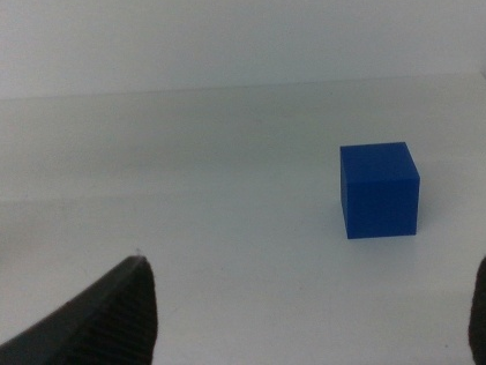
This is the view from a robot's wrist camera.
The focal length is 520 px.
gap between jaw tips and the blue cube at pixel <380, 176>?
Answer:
24.9 cm.
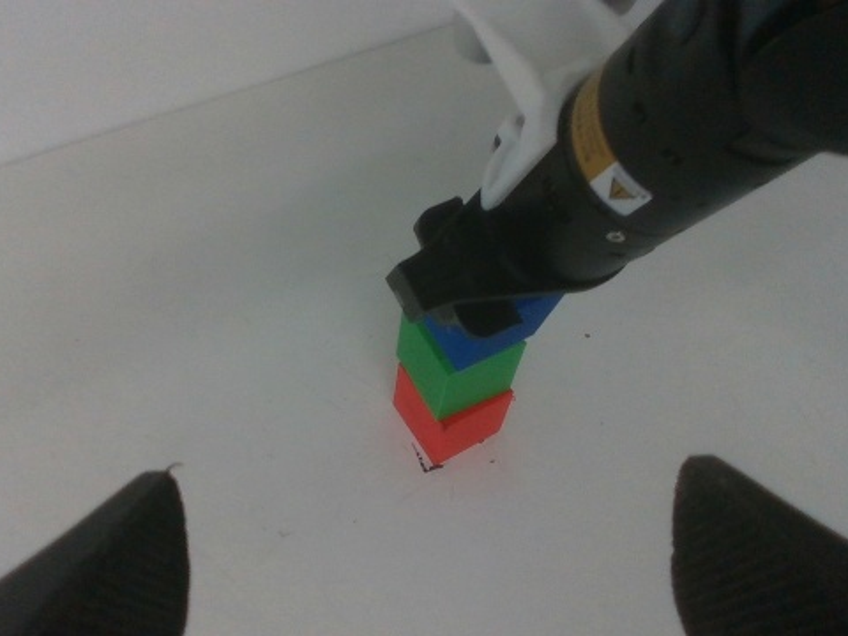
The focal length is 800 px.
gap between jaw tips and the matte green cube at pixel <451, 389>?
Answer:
31.2 cm.
